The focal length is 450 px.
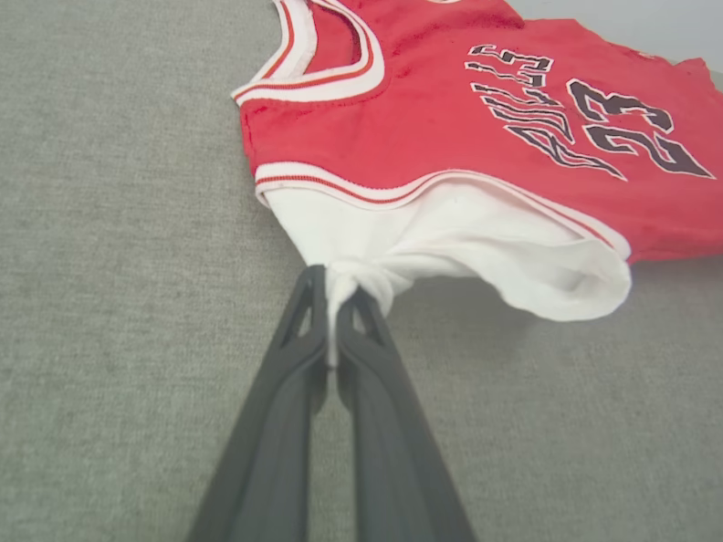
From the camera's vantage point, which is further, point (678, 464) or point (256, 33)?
point (256, 33)

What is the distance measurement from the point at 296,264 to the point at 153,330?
6.2cm

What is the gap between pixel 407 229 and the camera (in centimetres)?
18.0

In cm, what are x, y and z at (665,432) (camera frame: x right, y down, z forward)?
(13.5, 7.1, 20.0)

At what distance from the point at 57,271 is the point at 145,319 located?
0.039m

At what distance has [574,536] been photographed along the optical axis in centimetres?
16.8

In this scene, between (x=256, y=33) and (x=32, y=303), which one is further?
(x=256, y=33)

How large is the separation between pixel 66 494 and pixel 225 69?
0.223 meters

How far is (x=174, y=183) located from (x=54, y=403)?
0.101 meters

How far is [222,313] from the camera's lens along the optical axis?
0.565ft

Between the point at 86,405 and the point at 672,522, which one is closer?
the point at 86,405

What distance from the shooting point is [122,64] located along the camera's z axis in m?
0.237

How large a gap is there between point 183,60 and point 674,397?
0.311 metres

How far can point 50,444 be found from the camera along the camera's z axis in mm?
138

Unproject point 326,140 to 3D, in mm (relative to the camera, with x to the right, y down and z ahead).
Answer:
(-18, -67, 223)

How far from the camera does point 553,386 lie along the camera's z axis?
0.639ft

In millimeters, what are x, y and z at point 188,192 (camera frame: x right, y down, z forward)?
(-78, -36, 197)

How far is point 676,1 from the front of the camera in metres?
0.609

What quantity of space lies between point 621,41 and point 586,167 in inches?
21.40

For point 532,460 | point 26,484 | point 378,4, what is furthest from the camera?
point 378,4

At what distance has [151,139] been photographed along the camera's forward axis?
8.22 inches

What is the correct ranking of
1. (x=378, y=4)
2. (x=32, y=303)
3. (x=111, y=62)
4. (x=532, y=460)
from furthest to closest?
(x=378, y=4) > (x=111, y=62) > (x=532, y=460) > (x=32, y=303)

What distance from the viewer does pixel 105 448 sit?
0.142m
